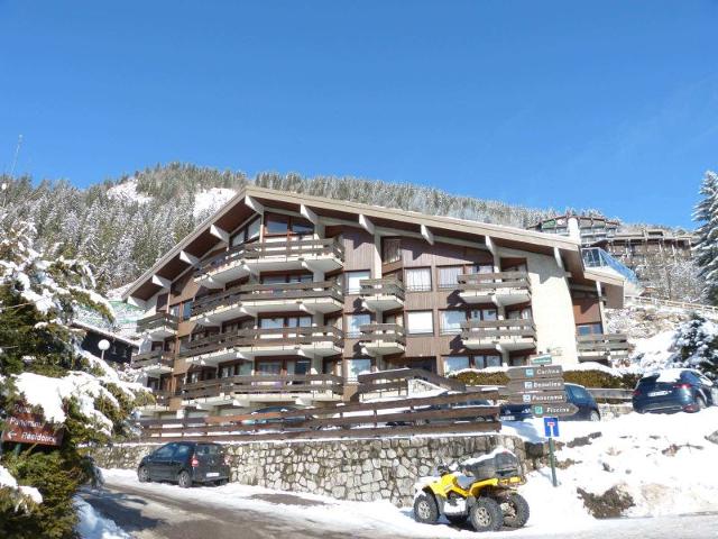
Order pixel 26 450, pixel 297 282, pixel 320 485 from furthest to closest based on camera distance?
pixel 297 282, pixel 320 485, pixel 26 450

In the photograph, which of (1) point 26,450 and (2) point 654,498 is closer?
(1) point 26,450

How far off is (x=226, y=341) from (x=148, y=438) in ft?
30.2

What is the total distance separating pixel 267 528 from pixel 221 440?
34.7 ft

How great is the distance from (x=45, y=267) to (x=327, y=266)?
1071 inches

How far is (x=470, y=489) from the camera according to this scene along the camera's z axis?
1177 cm

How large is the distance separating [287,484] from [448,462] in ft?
21.0

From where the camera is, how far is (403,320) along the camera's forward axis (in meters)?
33.2

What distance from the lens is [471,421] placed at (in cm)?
1491

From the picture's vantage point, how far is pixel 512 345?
30500 millimetres

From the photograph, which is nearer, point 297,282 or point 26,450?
point 26,450

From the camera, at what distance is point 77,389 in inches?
295

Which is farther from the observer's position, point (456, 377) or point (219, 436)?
point (456, 377)

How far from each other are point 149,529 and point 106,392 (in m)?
4.48

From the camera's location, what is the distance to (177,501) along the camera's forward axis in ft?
48.0

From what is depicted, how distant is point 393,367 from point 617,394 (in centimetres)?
1247

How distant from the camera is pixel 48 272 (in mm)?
8531

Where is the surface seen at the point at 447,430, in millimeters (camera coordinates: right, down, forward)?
(2415, 4414, 14945)

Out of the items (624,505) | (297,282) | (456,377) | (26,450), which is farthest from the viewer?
(297,282)

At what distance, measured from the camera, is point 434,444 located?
14.9 m

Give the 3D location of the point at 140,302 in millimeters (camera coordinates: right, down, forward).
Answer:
(-18928, 2871, 47281)

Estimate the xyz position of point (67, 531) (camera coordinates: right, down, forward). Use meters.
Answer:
(-3.78, 3.40, 7.08)

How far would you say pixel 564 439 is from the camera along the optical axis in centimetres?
1503
